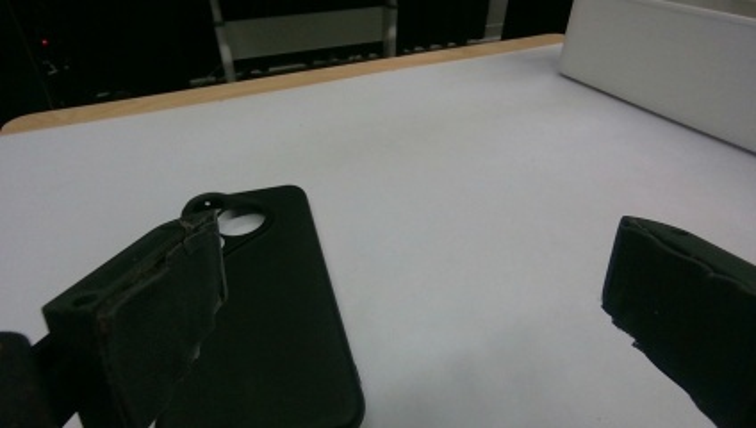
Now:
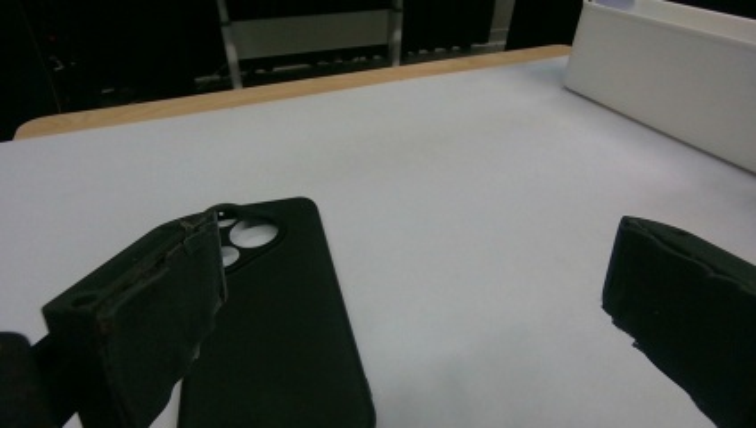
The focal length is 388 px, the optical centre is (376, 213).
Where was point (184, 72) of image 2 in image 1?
[179, 73]
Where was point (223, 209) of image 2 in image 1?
[209, 198]
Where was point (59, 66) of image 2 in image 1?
[53, 70]
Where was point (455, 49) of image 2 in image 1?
[451, 45]
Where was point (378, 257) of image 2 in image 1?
[370, 244]
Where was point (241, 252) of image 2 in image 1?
[227, 240]
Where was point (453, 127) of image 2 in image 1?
[447, 114]
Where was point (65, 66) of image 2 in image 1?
[58, 70]
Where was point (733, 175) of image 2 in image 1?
[735, 156]
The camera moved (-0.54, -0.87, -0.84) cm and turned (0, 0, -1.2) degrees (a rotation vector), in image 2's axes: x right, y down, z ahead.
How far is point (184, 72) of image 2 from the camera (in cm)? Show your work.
In image 1: (179, 73)
Lens distortion: small
Corrected for the turn = (179, 73) rotated by (0, 0, 1.2) degrees = (182, 69)
Shift in y = 69 - 72 = -3 px, too small to triangulate
Depth by eye: about 151.5 cm
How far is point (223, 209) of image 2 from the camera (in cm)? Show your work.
In image 1: (209, 198)
Lens distortion: small
Corrected for the turn = (209, 198) rotated by (0, 0, 1.2) degrees = (209, 195)
Shift in x = 209 - 223 = -14 px
Pixels from centre = 209 - 376 = -167 px
Depth = (focal length * move right - pixels from centre * move ahead) / shift = (388 * (-0.54) - (-167) * (-0.84)) / (-14) = (-209.52 - 140.28) / (-14) = -349.8 / (-14) = 25.0 cm
